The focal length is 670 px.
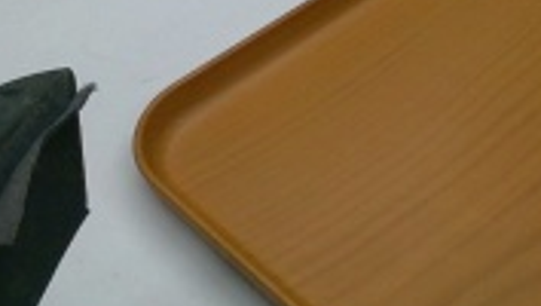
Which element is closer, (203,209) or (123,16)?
(203,209)

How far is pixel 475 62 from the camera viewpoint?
10.14 inches

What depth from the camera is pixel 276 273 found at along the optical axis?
200 mm

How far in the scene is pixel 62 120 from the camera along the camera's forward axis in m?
0.094

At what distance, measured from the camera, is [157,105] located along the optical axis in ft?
0.789

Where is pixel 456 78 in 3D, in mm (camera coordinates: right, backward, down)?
(71, -252, -29)

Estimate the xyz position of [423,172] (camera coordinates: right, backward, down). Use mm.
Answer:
(50, -221, 6)

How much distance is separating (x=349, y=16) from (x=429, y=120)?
7.0 cm

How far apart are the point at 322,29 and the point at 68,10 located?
0.413 ft

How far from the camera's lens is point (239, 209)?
0.218m

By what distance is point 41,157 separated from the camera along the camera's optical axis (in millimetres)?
87

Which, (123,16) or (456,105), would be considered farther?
(123,16)

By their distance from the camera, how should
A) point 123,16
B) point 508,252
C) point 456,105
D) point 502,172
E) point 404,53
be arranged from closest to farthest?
point 508,252 < point 502,172 < point 456,105 < point 404,53 < point 123,16

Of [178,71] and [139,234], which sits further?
[178,71]

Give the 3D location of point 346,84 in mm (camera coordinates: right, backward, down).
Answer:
(30, -256, -27)

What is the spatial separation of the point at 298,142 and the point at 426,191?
0.158 ft

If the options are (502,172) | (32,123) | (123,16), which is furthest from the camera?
(123,16)

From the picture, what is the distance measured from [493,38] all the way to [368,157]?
0.083 m

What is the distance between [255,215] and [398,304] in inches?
2.08

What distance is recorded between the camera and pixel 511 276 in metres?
0.192

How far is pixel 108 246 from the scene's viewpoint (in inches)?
8.55

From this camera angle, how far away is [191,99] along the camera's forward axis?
251 millimetres

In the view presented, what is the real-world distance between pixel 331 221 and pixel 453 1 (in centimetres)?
13.0
